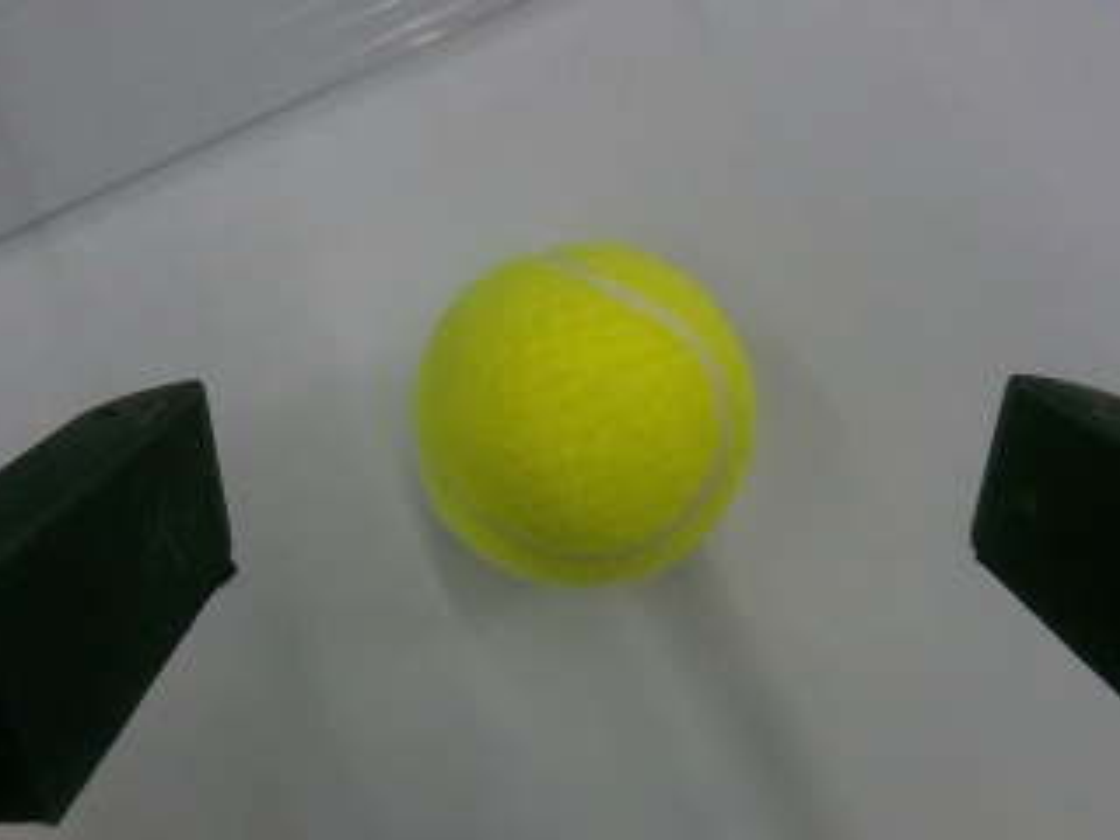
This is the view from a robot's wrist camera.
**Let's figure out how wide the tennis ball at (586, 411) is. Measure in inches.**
2.4 inches

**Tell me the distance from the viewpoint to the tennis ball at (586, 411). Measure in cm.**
12.4 centimetres

